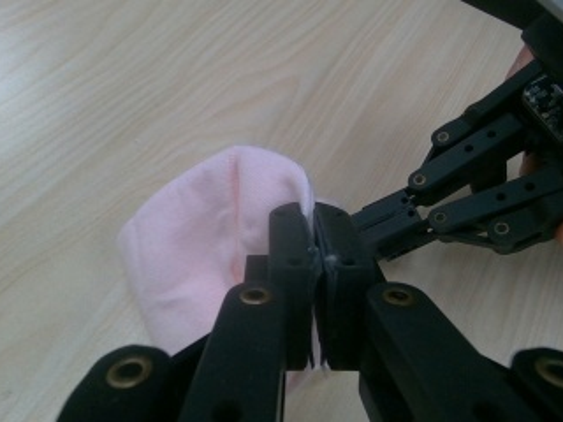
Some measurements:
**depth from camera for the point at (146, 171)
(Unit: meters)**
Its depth is about 0.20 m.

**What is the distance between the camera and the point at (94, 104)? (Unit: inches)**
Somewhere near 8 in.

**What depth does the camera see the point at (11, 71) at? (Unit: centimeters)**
Maybe 22 cm.

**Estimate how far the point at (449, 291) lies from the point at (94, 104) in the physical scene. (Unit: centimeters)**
It comes to 22 cm.

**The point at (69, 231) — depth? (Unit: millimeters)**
Depth: 177 mm.

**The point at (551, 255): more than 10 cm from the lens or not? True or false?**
true

